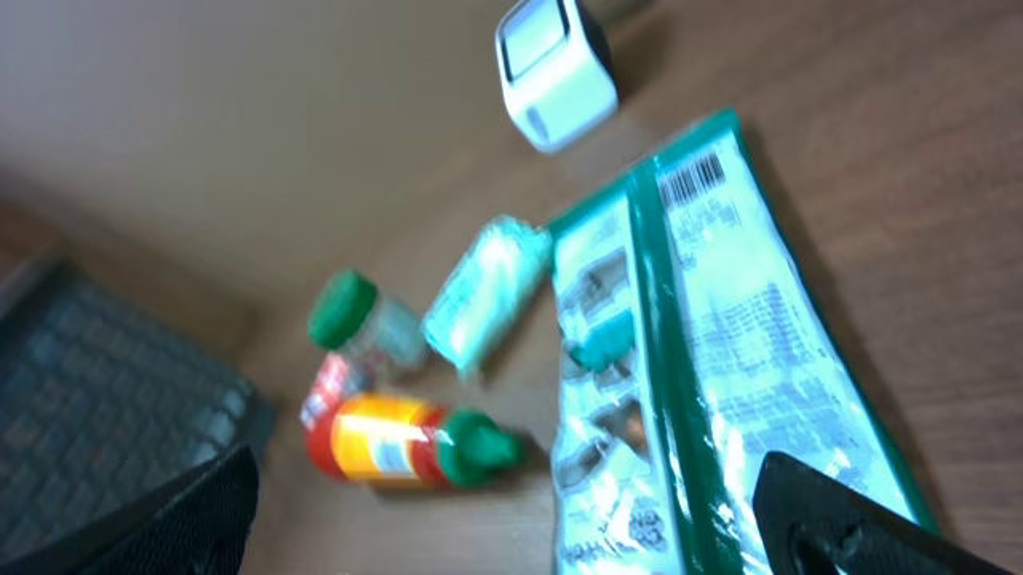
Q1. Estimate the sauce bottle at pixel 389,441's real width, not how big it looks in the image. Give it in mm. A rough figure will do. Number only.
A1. 49

